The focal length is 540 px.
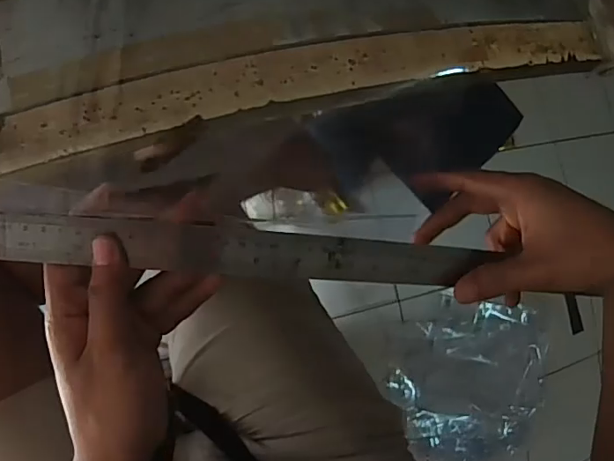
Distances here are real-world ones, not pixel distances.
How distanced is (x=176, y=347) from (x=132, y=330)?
28.1 cm

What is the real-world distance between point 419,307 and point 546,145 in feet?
2.016

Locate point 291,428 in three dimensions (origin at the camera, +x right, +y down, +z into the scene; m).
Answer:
(-0.011, 0.176, 0.464)

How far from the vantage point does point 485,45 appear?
35.3 centimetres

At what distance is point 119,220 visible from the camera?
281 mm

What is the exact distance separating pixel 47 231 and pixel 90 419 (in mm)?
105

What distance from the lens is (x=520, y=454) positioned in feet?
4.215

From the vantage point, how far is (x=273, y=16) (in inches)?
12.32

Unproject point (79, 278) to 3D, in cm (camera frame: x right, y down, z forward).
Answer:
(-12.4, 2.5, 27.8)

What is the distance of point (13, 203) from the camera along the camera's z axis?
0.865ft

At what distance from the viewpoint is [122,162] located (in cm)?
28.1

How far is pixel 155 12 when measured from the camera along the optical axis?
0.299 meters

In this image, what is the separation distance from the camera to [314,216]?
3.993 ft

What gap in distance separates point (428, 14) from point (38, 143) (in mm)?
261

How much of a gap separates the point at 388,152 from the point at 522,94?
48.5 centimetres

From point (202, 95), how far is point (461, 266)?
0.195 m

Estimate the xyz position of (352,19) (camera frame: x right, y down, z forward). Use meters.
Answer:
(0.032, -0.133, 0.325)

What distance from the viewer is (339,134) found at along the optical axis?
1.221m
